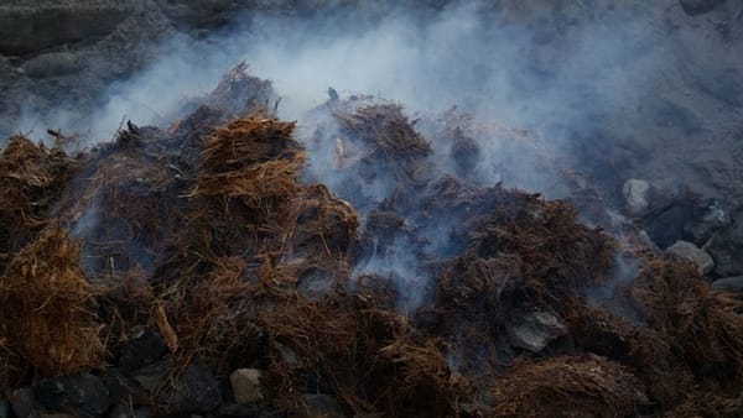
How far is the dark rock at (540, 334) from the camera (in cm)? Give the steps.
Endpoints: (507, 331), (567, 331)
Real size ≈ 38.4 cm
Size in the image = 567 − 507 = 60 px
Focal length ≈ 710 px
Distance = focal length × real size / size in the image = 710 × 38.4 / 60 = 454.4 cm
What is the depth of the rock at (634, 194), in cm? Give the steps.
Endpoints: (636, 178), (636, 214)
Real size ≈ 32.9 cm
Size in the image = 214 − 178 = 36 px
Distance = focal length × real size / size in the image = 710 × 32.9 / 36 = 648.9 cm
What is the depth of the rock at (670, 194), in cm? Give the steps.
Endpoints: (648, 191), (688, 191)
Real size ≈ 36.9 cm
Size in the image = 688 − 648 = 40 px
Distance = focal length × real size / size in the image = 710 × 36.9 / 40 = 655.0 cm
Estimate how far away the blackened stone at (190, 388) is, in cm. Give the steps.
Endpoints: (163, 399), (223, 399)
Real size ≈ 33.7 cm
Size in the image = 223 − 163 = 60 px
Distance = focal length × real size / size in the image = 710 × 33.7 / 60 = 398.8 cm
